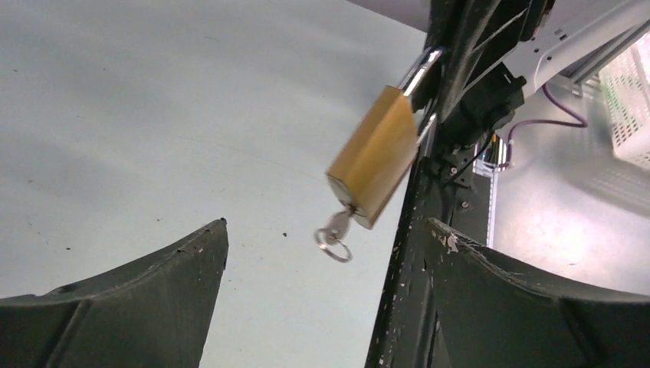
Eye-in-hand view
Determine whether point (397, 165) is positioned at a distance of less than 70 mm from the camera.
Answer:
nope
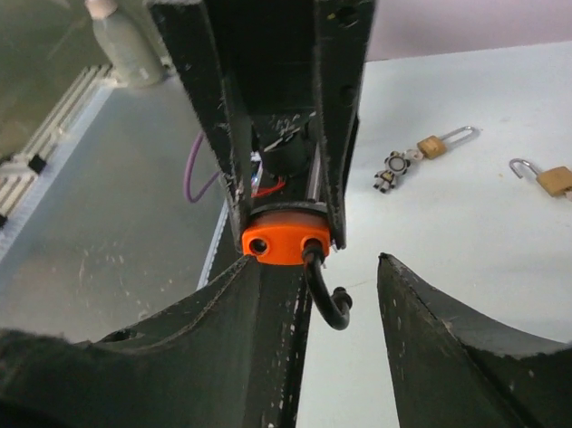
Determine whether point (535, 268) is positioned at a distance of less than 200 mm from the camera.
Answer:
nope
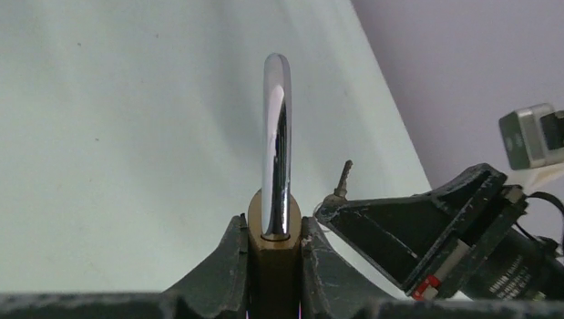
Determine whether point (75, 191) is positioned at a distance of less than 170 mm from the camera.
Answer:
nope
